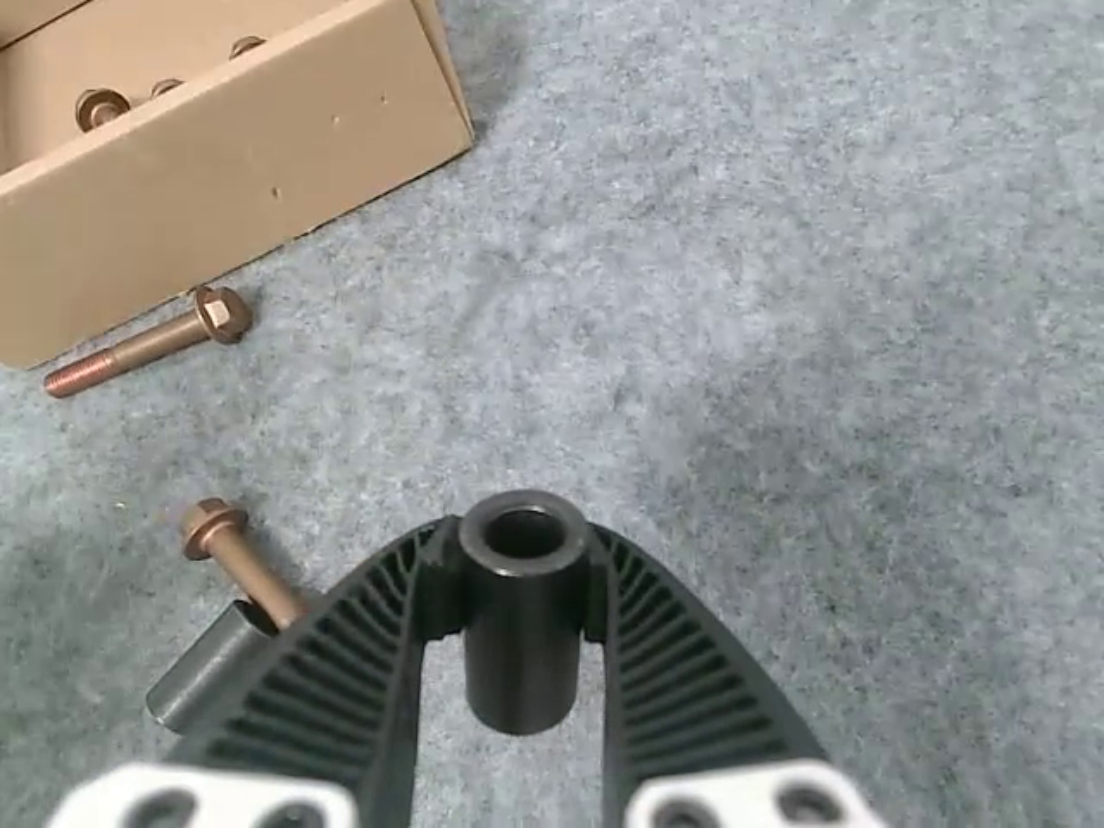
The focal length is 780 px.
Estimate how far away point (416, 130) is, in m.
0.261
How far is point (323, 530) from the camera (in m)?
0.237
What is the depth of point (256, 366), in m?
0.264
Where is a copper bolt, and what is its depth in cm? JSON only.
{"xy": [219, 318], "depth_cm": 25.9}
